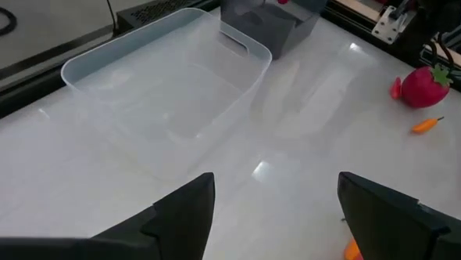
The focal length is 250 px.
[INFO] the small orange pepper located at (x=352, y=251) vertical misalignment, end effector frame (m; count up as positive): -0.142
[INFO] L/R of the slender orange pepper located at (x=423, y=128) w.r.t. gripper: right
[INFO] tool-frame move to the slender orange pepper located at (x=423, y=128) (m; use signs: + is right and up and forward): 0.263, -0.058, 0.292
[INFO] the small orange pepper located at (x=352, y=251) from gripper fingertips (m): 0.206
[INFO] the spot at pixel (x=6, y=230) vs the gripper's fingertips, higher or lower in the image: lower
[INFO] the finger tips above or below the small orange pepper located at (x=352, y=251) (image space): above
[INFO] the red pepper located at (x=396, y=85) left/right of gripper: right
